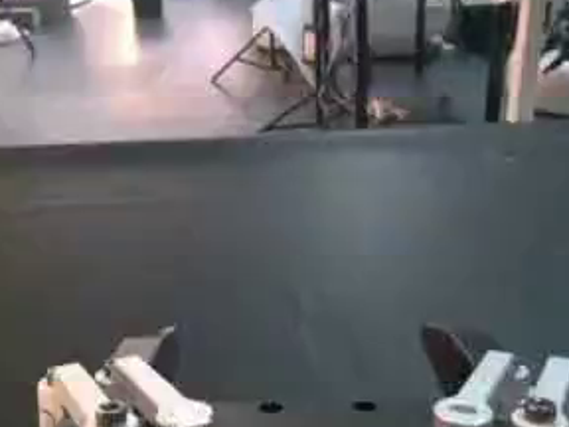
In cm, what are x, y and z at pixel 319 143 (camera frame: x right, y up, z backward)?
(3.2, 6.6, -60.4)

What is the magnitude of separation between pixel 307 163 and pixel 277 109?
2711mm

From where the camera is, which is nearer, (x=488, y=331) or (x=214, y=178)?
(x=488, y=331)

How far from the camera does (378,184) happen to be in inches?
20.78

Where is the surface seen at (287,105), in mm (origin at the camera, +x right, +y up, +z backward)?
(14, 552, -3284)

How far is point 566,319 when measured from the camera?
36.6 cm

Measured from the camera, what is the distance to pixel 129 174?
1.866ft

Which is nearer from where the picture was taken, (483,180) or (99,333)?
(99,333)

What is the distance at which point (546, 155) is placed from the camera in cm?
55.6

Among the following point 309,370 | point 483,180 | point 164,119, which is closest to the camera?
point 309,370

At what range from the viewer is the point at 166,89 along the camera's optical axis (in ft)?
11.810

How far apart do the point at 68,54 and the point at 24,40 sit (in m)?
0.613

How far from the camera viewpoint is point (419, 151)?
579 mm

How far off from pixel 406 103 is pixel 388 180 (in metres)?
2.760

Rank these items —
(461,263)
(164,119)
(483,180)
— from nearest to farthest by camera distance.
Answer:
1. (461,263)
2. (483,180)
3. (164,119)

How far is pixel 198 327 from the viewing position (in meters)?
0.378

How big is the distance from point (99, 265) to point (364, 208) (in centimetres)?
19.8

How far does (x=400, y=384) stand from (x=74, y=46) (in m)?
4.632

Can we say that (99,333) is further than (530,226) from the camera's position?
No

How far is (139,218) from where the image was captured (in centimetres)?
49.6

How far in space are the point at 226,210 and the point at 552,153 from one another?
28.8cm

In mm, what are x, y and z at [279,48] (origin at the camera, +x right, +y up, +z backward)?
(-32, 1005, -3888)

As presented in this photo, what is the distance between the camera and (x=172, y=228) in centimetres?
48.1
